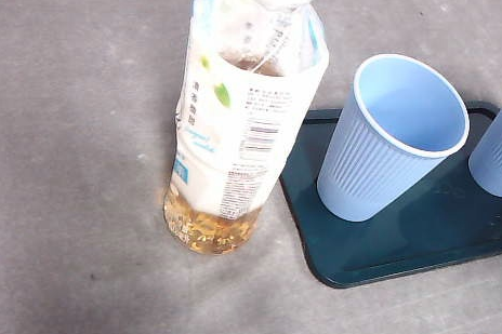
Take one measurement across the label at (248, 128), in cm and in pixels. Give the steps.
Physical size ≈ 6.0 cm
Edges: (177, 108), (294, 142)
Apparent size = √((294 − 177)² + (142 − 108)²) = 122 px
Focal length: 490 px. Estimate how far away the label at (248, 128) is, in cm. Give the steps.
Distance from the camera = focal length × physical size / apparent size = 490 × 6.0 / 122 = 24.1 cm
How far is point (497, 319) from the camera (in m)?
0.391
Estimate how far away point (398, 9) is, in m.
0.541
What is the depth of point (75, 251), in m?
0.312
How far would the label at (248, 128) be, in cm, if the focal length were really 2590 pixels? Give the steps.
Distance from the camera = focal length × physical size / apparent size = 2590 × 6.0 / 122 = 127.4 cm
